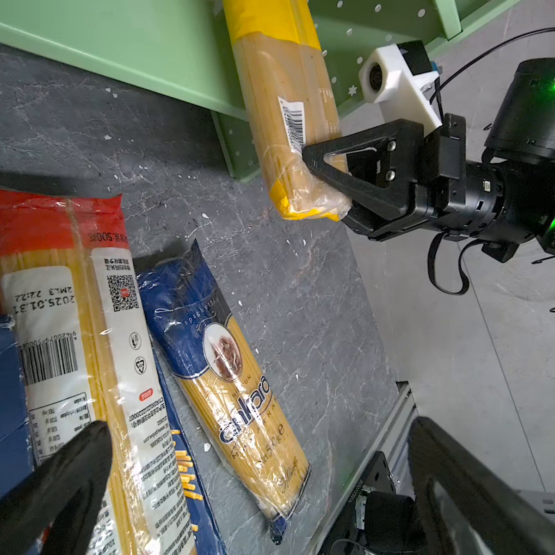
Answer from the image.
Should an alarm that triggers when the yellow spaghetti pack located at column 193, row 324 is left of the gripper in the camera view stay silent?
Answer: no
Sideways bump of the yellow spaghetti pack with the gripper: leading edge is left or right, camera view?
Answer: left
